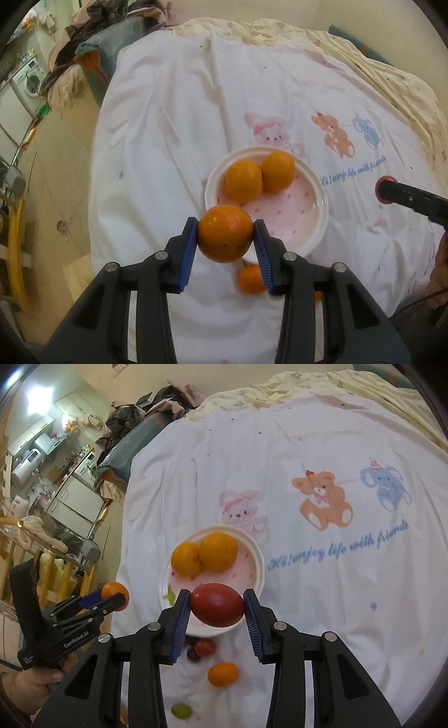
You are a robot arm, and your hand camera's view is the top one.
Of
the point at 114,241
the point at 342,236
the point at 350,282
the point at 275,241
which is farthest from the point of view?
the point at 342,236

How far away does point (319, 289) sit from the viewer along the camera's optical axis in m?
0.062

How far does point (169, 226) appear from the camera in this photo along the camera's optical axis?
218mm

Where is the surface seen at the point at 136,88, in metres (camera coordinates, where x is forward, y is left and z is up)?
(0.312, 0.201, 0.207)

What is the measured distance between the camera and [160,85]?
1.174 ft

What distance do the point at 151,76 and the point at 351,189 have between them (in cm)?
53.0

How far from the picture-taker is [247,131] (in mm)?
330

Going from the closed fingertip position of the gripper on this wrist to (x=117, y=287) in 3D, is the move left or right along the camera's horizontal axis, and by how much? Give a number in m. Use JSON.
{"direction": "left", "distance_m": 0.047}

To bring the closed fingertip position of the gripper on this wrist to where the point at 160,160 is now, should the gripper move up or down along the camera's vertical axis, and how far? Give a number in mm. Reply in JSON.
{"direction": "up", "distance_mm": 65}

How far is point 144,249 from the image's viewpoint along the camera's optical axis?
0.195 m

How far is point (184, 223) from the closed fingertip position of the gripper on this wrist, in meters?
0.115

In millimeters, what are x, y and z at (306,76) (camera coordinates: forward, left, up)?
(450, -268, 340)

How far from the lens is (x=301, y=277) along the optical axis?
0.198ft

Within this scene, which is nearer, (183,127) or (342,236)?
(342,236)

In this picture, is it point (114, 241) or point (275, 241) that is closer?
point (275, 241)

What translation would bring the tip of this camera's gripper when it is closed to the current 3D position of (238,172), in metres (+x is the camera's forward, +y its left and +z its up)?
(0.102, -0.018, 0.044)

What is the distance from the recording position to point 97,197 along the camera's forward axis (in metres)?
0.227

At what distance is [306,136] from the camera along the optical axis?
32.9cm

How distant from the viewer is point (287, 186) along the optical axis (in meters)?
0.256

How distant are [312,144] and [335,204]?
0.133 meters

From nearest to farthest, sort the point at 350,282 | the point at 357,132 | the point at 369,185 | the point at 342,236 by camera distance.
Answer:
1. the point at 350,282
2. the point at 342,236
3. the point at 369,185
4. the point at 357,132

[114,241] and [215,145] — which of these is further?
[215,145]

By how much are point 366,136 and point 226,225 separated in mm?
488

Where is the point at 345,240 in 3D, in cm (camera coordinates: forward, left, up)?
(22.7, -20.3, -10.3)

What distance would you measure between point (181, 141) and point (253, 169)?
13.6 centimetres

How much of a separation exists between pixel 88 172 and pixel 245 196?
990mm

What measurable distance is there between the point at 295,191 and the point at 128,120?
34.2 centimetres
